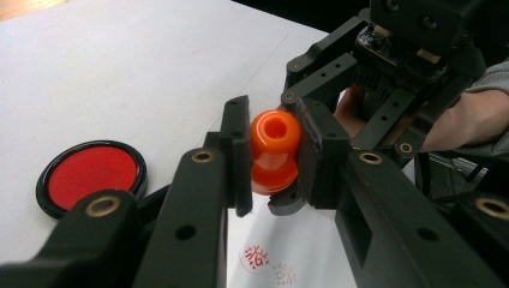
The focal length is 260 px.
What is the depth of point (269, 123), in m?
0.10
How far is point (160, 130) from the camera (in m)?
0.24
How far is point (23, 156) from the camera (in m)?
0.20
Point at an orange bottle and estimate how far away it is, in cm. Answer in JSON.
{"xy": [274, 126], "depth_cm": 10.0}
